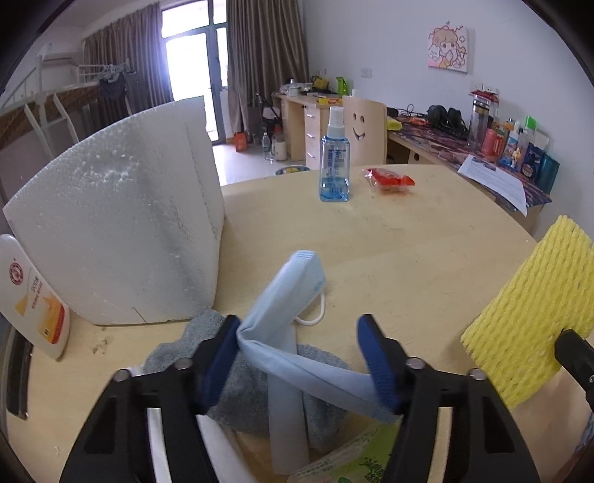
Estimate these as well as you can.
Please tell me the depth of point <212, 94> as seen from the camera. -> 2569 mm
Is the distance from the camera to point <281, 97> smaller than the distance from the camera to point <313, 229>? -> no
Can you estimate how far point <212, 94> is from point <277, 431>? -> 3758 mm
